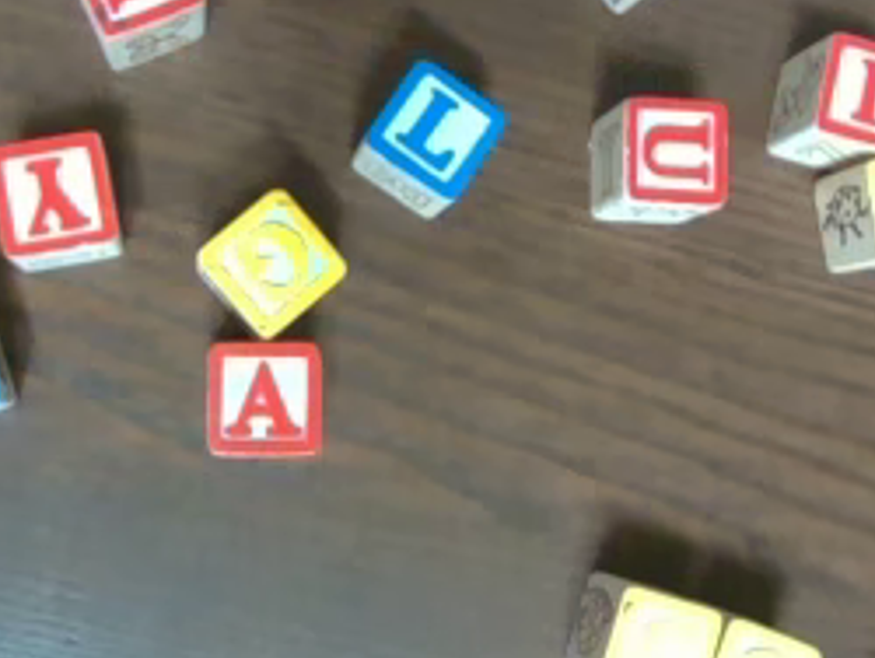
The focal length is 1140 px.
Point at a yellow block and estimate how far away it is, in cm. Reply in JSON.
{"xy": [271, 267], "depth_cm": 30.6}
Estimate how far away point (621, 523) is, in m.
0.345
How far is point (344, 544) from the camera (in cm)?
33.5
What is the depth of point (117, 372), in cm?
33.0
